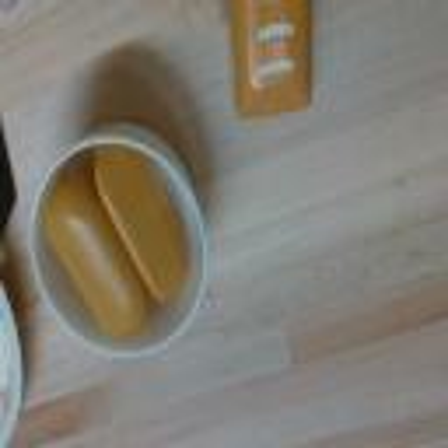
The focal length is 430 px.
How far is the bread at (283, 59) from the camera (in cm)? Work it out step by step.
True size ≈ 4.2 cm
Edges: (236, 59), (309, 59)
Apparent size = 309 − 236 = 73 px
Distance = focal length × true size ÷ apparent size = 430 × 4.2 ÷ 73 = 24.7 cm
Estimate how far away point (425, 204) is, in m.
0.314
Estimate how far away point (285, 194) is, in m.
0.311
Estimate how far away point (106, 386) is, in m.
0.380
